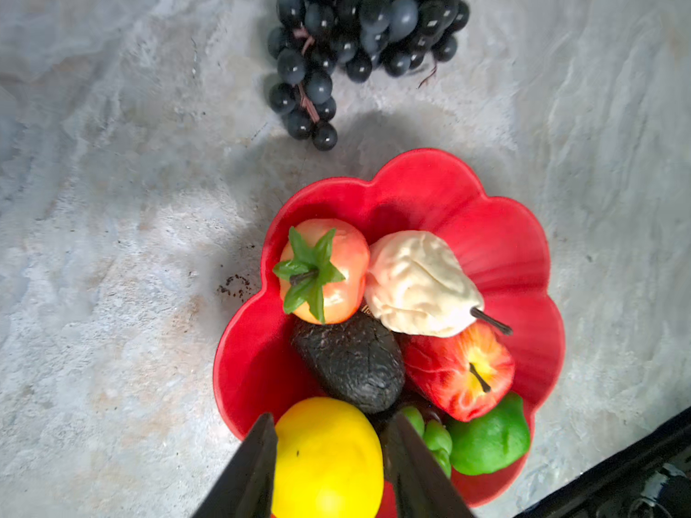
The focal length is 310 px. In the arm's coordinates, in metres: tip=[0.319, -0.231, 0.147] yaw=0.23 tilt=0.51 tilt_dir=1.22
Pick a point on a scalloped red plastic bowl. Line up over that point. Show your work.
Scalloped red plastic bowl: pixel (511, 254)
Going straight down, the gripper lands at: (282, 321)
Offset right in the image: about 0.176 m
Offset up in the image: about 0.038 m
Image right, in the arm's axes = (cos(yaw), sin(yaw)) = (cos(0.23), sin(0.23)) = (0.974, 0.228)
Image up, in the arm's axes = (-sin(yaw), cos(yaw)) = (-0.228, 0.974)
Move = offset right * image right + offset up * image up = 0.176 * (0.974, 0.228) + 0.038 * (-0.228, 0.974) = (0.163, 0.077) m
Target = tip + move = (0.319, -0.231) + (0.163, 0.077) = (0.482, -0.154) m
Length of the move = sqrt(0.163^2 + 0.077^2) = 0.180 m
Lined up to begin with (within 0.02 m)? 0.180 >= 0.02, so no
